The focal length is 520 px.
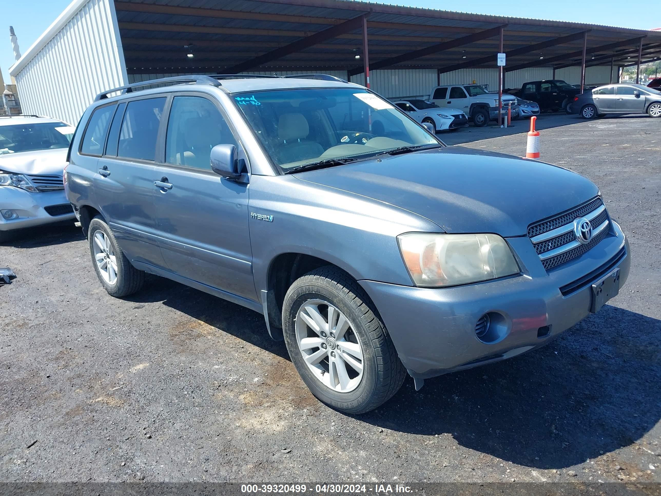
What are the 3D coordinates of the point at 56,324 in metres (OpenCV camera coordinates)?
(-2.39, 0.66, 4.54)

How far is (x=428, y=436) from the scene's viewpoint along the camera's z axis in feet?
9.04

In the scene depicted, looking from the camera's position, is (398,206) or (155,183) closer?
(398,206)

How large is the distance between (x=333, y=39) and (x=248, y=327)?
61.7ft

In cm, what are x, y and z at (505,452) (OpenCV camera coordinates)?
(87, 101, 258)

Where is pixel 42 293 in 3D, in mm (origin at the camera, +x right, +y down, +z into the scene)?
(-2975, 465, 5363)

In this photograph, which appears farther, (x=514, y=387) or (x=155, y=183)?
(x=155, y=183)

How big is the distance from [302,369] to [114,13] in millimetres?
10008

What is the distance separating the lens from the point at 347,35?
64.3 feet

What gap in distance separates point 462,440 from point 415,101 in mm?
22004

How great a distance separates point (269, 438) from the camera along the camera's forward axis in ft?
9.20

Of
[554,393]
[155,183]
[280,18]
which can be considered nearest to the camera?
[554,393]

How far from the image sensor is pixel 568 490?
7.55 feet

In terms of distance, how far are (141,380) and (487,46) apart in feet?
94.4

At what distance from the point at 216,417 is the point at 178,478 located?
511 mm

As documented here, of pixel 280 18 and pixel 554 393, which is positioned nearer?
pixel 554 393

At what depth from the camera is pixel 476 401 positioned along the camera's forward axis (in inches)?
119

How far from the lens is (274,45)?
20.9 m

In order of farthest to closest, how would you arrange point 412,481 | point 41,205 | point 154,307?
point 41,205 → point 154,307 → point 412,481

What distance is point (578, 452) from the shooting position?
254cm

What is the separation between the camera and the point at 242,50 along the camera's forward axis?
830 inches

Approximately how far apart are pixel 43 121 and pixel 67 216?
270 cm

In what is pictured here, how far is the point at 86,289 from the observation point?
5395 mm
